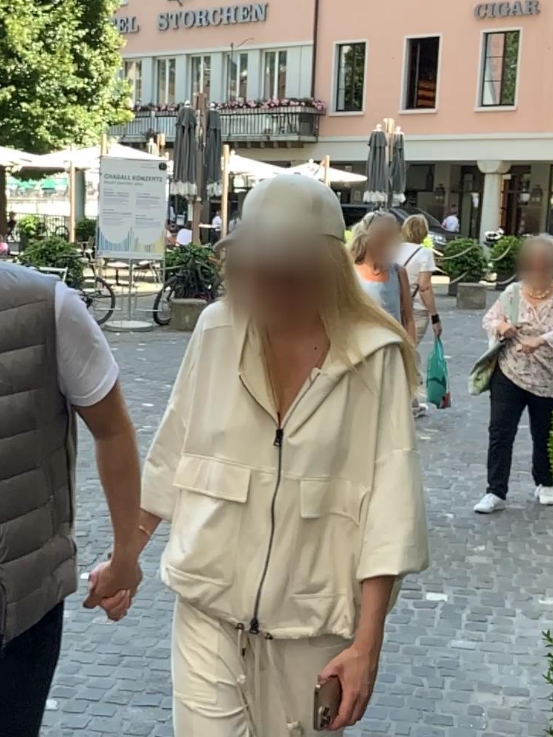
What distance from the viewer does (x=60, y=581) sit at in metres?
2.08

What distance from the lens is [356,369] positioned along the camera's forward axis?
2.13m

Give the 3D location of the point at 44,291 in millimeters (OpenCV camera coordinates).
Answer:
(-391, -129, 1993)

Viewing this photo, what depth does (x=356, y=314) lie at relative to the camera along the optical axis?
216 cm

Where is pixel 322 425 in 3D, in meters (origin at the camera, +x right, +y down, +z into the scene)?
(0.08, 0.10, 2.13)

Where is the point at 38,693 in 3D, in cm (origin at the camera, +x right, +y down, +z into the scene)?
(-42, 58, 210)

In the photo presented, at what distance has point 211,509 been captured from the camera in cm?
220

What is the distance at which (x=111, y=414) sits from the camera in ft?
6.96

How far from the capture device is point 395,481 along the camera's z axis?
2112 millimetres

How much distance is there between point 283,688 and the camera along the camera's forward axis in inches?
86.2

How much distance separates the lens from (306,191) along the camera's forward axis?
203 centimetres

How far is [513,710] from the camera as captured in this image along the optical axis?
3.96 m
